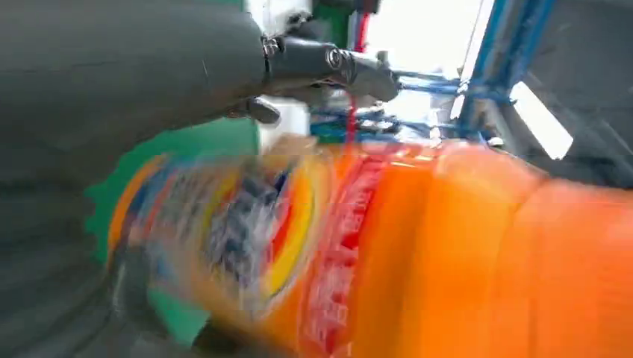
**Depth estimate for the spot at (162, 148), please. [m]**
0.506 metres.

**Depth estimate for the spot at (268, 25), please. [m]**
0.883 metres.

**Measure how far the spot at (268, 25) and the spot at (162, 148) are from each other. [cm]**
54.6 centimetres.

